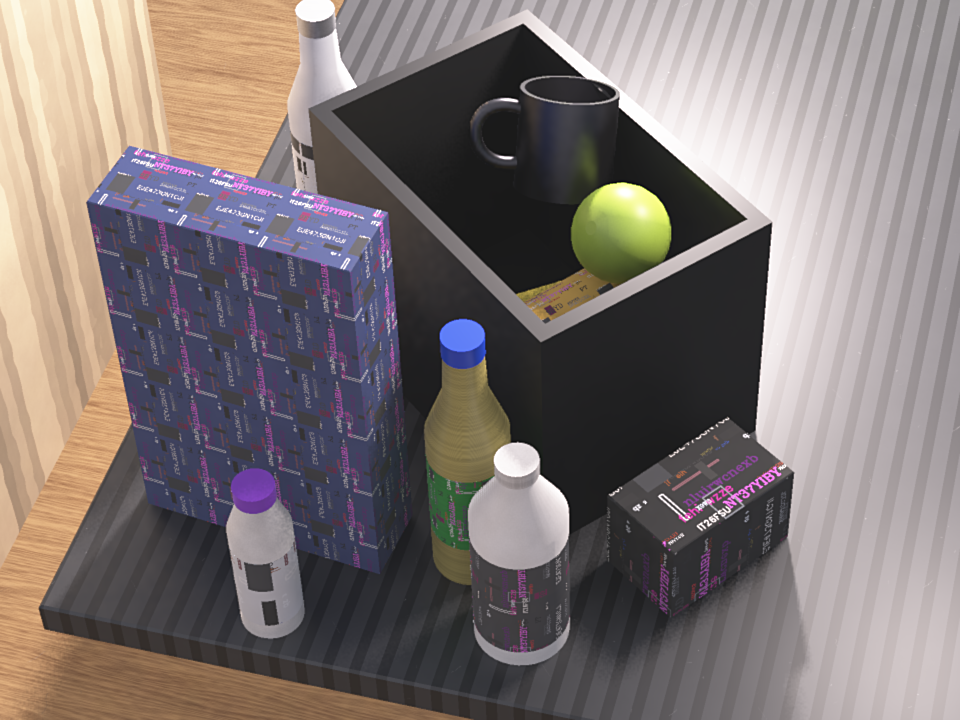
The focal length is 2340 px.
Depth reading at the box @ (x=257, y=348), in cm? 159
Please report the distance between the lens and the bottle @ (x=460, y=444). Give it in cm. 161
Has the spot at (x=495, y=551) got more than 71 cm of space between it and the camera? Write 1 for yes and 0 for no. 1
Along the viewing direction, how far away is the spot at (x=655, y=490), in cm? 167
